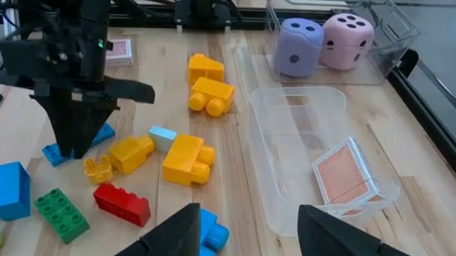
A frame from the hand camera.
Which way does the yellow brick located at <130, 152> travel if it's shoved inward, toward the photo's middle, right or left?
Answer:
right
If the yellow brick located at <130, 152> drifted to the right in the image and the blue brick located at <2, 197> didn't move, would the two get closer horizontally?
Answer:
no
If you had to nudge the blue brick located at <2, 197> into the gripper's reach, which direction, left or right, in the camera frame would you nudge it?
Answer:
right
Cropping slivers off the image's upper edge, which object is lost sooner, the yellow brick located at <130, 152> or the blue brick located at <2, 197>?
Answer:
the yellow brick
